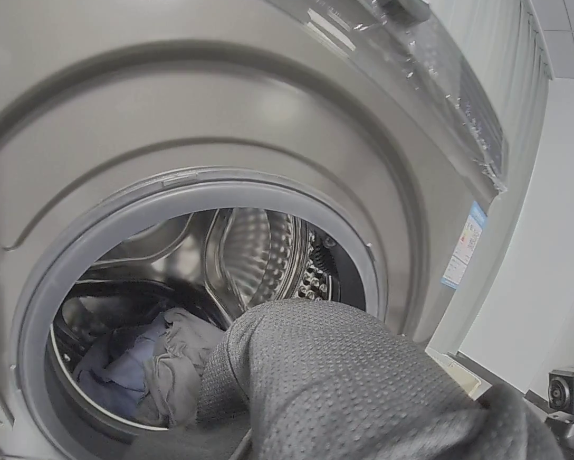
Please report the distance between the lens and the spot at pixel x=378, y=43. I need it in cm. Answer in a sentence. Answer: Along the camera's viewing axis, the spot at pixel x=378, y=43 is 17.4 centimetres out.
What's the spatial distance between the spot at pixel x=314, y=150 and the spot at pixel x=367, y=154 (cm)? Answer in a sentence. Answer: Between the spot at pixel x=314, y=150 and the spot at pixel x=367, y=154, the distance is 4.8 centimetres.
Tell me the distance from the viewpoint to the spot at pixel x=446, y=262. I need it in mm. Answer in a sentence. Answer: The range from the camera to the spot at pixel x=446, y=262 is 303 millimetres.
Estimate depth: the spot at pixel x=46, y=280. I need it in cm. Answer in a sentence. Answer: The spot at pixel x=46, y=280 appears at a camera distance of 11.6 centimetres.
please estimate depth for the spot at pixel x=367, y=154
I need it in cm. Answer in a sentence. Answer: The camera is separated from the spot at pixel x=367, y=154 by 20.7 centimetres.
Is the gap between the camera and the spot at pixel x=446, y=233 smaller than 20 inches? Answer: Yes.
